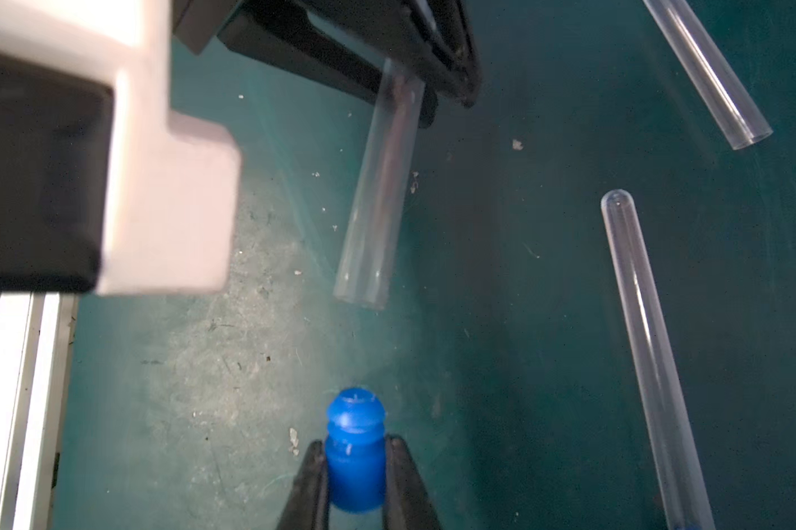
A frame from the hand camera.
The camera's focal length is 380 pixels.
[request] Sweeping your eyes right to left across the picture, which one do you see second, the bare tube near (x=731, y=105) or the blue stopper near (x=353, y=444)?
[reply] The blue stopper.
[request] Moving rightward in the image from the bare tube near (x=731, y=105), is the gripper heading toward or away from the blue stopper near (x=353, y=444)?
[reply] Away from.
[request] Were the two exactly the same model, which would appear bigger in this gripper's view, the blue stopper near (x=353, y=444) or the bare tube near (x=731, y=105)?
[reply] The blue stopper.
